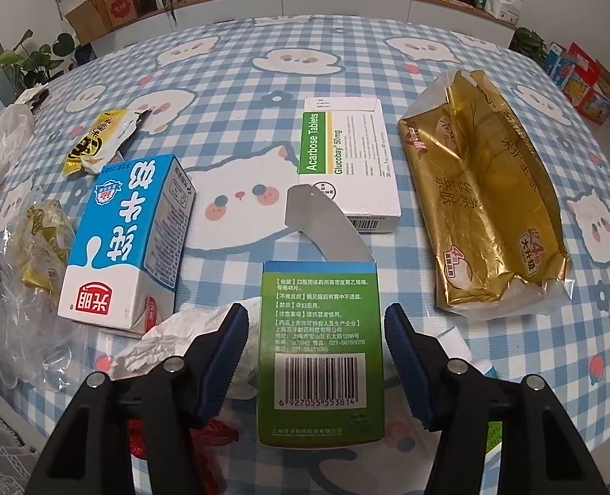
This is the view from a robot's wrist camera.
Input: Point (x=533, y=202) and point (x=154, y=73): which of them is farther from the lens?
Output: point (x=154, y=73)
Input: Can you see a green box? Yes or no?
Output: yes
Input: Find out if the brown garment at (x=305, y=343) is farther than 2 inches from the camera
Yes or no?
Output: brown garment not found
